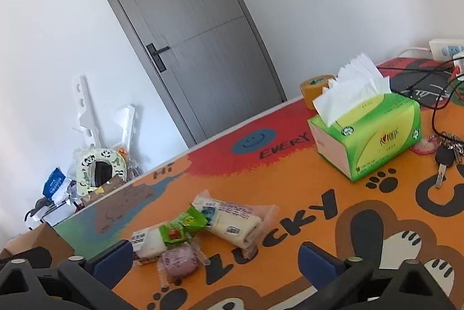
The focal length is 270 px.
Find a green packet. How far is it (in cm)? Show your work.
Pixel: (189, 221)
Opposite edges: (163, 240), (201, 213)
Span in the image = √((201 - 163)² + (240 - 213)²) = 47 px
Actual span ≈ 6.0 cm
Distance = focal length · actual span / span in the image = 270 · 6.0 / 47 = 34.5 cm
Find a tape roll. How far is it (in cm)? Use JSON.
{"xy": [312, 89], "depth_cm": 48.8}
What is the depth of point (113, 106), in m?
1.849
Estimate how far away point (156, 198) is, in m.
0.505
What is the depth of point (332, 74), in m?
1.111
